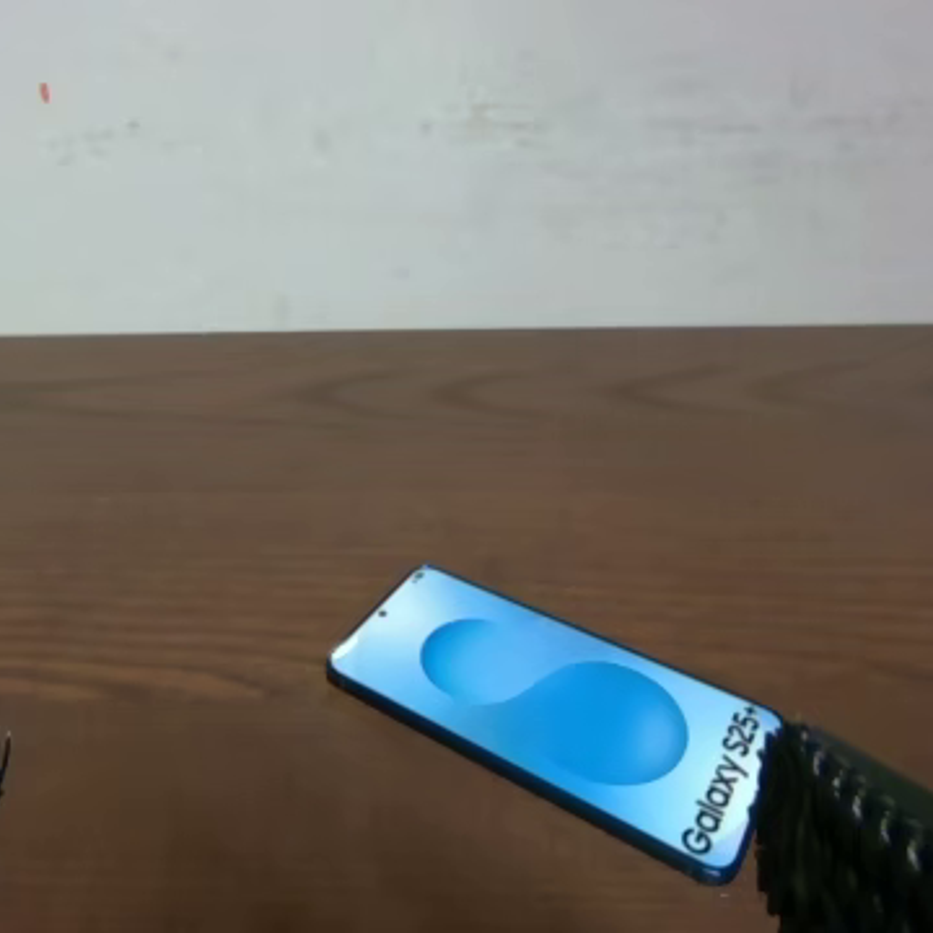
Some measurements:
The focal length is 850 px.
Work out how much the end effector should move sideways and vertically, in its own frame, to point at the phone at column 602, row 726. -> Right 8 cm; down 14 cm.
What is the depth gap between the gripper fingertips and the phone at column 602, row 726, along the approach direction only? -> ~16 cm.
